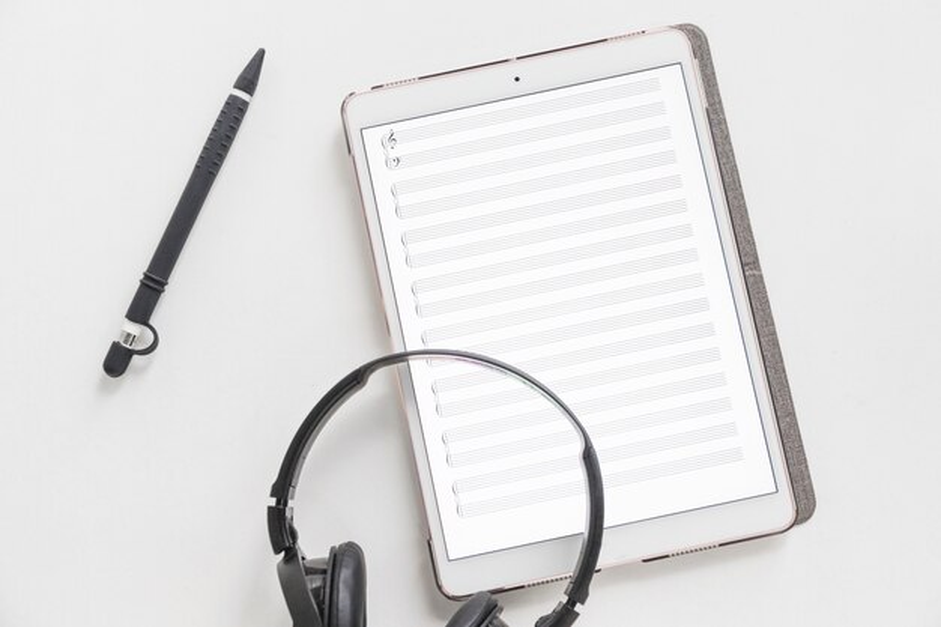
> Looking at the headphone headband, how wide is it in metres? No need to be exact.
around 0.14 m
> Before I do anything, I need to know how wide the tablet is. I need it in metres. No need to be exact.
around 0.18 m
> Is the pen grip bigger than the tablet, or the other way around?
the tablet
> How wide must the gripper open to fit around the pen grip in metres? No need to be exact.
around 0.01 m
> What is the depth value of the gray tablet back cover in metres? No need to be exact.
around 0.77 m
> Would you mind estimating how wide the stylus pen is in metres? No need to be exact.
around 0.01 m
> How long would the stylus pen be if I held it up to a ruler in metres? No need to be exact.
around 0.18 m
